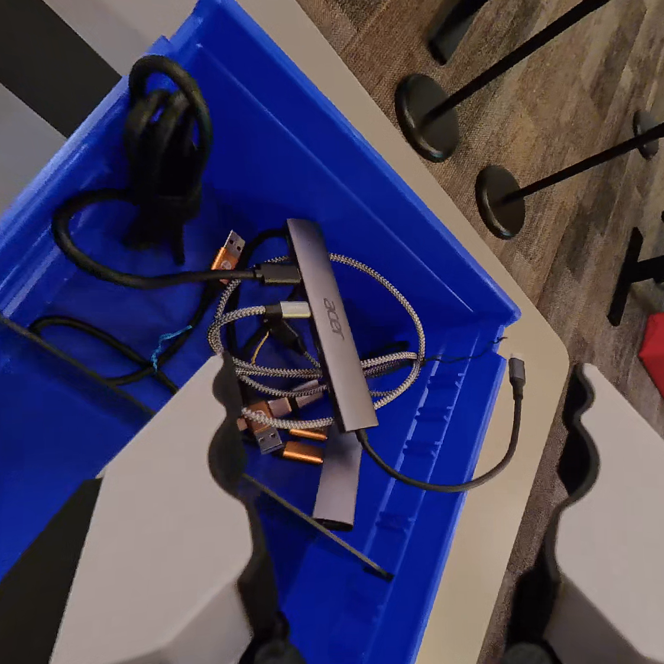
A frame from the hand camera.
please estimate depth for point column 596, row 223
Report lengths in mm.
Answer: ~2024 millimeters
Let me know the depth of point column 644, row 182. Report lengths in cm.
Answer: ~236.0 centimeters
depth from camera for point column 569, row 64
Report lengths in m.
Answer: ~2.072 meters
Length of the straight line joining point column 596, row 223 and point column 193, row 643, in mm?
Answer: ~2352 millimeters
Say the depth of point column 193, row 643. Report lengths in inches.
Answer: ~2.4 inches
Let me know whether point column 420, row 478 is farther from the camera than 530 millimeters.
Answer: no
